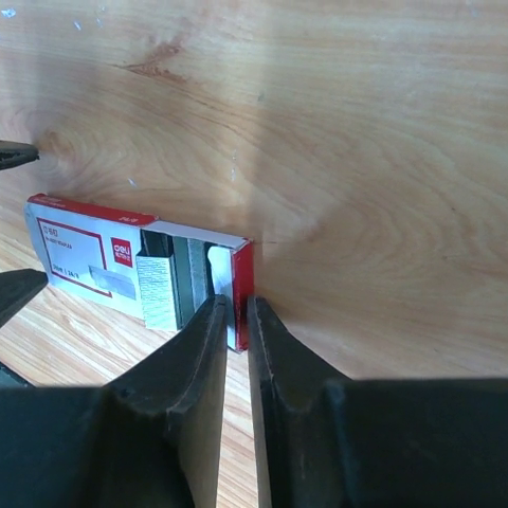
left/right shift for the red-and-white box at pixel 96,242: 0.048 metres to the left
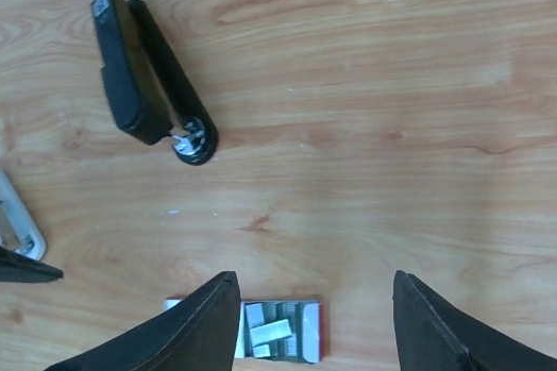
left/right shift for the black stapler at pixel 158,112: 0.094 metres to the left
